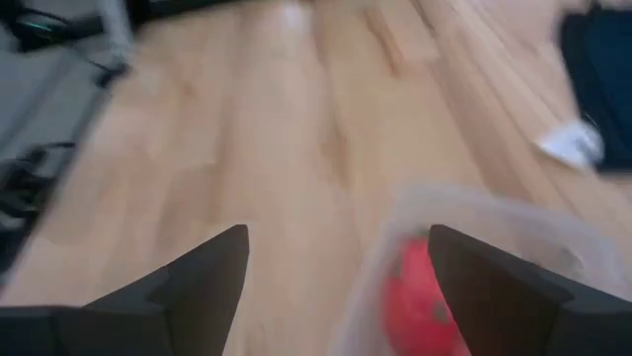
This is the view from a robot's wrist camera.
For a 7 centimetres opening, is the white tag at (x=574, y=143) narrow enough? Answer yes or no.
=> Yes.
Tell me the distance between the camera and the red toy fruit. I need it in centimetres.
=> 17.1
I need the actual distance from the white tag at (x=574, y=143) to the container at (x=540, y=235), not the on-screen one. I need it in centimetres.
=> 9.8
